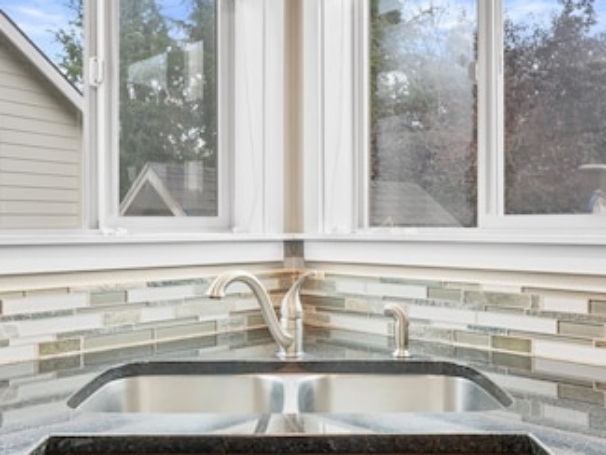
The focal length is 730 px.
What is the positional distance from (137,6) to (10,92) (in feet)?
1.53

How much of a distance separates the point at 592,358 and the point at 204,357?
2.86 ft

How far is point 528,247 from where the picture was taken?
1.70 meters

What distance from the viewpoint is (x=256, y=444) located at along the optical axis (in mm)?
1096

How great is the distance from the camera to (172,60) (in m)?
2.11

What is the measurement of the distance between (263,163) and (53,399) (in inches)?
42.5

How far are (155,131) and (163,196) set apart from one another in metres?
0.19

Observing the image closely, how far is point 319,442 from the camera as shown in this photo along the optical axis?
1.10 meters

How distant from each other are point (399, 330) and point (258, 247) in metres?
0.58

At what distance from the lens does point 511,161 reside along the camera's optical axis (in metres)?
1.89

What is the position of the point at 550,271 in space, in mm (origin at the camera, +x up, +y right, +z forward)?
(-99, 563, 1662)

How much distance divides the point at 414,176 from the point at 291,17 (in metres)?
0.64

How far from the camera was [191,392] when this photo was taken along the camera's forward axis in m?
1.68

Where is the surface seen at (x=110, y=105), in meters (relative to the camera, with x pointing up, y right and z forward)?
(0.33, -0.52, 1.94)

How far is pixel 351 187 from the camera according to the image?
2219 millimetres

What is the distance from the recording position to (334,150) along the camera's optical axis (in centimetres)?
222

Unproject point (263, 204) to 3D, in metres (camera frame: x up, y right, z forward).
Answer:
(0.07, -0.12, 2.20)

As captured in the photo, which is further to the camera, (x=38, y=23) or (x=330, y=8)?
(x=330, y=8)

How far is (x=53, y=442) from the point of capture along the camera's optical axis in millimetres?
1091

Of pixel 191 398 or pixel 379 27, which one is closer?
pixel 191 398

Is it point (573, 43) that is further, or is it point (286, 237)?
point (286, 237)
